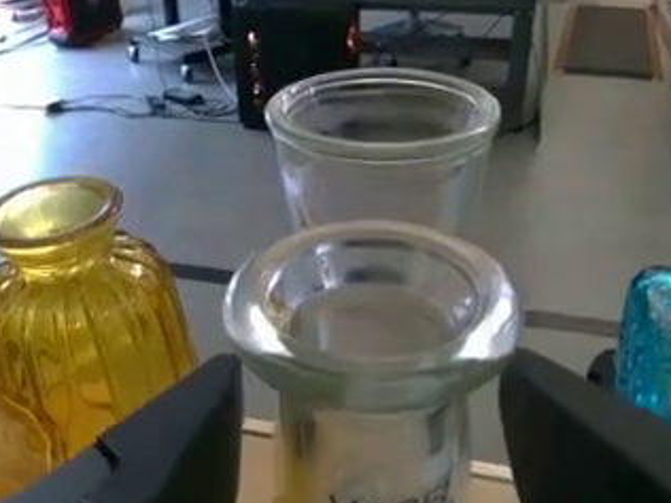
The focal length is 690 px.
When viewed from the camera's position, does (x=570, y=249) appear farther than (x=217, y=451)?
Yes

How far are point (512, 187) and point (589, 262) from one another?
508 mm

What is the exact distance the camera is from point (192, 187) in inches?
98.15

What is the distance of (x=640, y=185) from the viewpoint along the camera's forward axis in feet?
8.143

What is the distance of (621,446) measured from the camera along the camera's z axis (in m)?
0.073

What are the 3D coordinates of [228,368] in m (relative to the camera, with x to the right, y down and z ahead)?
(-0.015, 0.016, 0.097)

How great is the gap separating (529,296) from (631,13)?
124.79 inches

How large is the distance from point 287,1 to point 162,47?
4.229 feet

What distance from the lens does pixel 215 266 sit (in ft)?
6.699

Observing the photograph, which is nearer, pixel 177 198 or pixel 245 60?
pixel 177 198

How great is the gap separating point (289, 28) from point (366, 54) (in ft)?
1.717

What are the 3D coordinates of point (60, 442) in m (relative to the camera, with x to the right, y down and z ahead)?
(-0.068, 0.047, 0.166)

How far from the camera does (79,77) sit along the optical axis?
3603 mm

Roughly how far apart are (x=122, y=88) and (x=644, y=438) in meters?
3.653

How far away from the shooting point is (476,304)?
0.101m

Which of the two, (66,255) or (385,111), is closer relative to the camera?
(385,111)

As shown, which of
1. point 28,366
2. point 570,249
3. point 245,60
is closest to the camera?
point 28,366

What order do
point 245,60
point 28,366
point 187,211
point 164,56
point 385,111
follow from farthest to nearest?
point 164,56 > point 245,60 > point 187,211 > point 28,366 > point 385,111

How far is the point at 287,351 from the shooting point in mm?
93

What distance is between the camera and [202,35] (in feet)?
11.597

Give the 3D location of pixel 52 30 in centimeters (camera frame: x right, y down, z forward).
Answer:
(-171.0, -132.9, 410.4)

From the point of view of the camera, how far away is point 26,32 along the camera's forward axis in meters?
4.236

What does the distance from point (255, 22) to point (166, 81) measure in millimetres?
901
